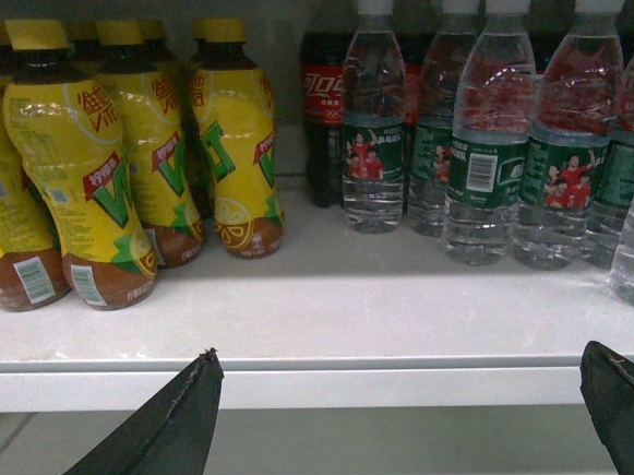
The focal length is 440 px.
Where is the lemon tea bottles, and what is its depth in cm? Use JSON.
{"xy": [82, 175], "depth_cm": 29.5}
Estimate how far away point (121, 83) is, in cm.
32.5
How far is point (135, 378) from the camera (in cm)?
30.3
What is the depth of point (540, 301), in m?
0.362
